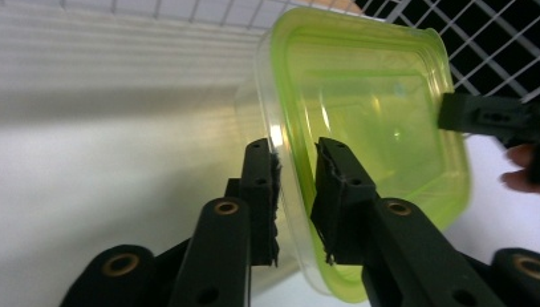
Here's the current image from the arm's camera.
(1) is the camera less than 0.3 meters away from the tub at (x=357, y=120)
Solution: Yes.
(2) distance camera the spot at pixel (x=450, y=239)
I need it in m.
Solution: 0.234 meters.
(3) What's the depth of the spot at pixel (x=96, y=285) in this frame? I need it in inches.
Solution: 2.0 inches.
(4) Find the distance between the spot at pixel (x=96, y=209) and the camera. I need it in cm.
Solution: 11.3 centimeters.
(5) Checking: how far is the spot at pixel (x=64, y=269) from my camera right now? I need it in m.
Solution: 0.098 meters.
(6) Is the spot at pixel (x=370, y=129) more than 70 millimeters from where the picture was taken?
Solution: Yes.
